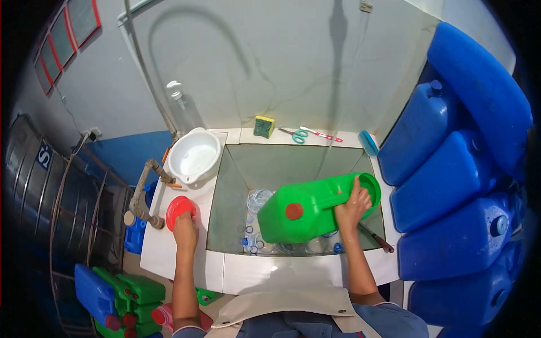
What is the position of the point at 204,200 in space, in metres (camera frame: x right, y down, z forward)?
(-0.239, 0.110, 0.550)

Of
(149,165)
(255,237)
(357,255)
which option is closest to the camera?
(357,255)

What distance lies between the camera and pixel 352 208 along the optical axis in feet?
1.323

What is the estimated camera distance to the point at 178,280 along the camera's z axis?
1.018ft

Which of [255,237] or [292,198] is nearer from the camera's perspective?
[292,198]

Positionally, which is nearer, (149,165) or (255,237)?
(149,165)

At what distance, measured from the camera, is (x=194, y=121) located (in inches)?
25.84

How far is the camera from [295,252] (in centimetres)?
80.6

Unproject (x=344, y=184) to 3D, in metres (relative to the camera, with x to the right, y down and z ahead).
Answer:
(0.211, 0.049, 0.499)

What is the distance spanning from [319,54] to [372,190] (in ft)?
1.612

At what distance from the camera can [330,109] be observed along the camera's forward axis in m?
0.646

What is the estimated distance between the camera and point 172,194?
555 millimetres

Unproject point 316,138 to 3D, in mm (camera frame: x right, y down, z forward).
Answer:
(168, -119, 675)

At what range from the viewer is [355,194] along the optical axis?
1.345 ft

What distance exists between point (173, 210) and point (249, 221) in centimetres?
47.5

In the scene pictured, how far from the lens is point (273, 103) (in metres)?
0.609

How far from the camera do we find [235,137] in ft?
2.259

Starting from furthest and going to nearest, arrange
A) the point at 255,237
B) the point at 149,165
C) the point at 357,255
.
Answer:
1. the point at 255,237
2. the point at 149,165
3. the point at 357,255

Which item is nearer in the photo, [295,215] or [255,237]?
[295,215]

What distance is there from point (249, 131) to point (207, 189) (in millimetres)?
289

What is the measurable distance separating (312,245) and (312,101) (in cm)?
69.7

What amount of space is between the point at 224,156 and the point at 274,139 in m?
0.206

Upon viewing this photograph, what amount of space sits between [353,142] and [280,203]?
1.475 feet
